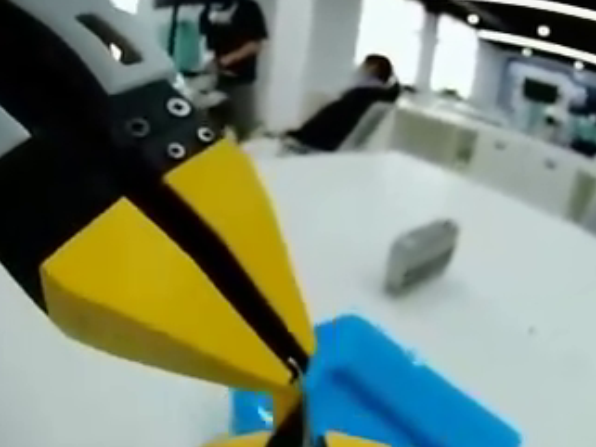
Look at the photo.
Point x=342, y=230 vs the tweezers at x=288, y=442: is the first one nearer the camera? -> No
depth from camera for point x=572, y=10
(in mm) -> It's about 3206 mm away.
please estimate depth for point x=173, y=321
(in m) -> The camera is 0.064 m from point x=173, y=321.
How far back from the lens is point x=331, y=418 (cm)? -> Estimated at 26.6 cm.
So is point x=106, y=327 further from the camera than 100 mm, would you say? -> No
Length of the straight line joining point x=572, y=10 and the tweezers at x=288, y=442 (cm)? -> It comes to 514.6 cm.
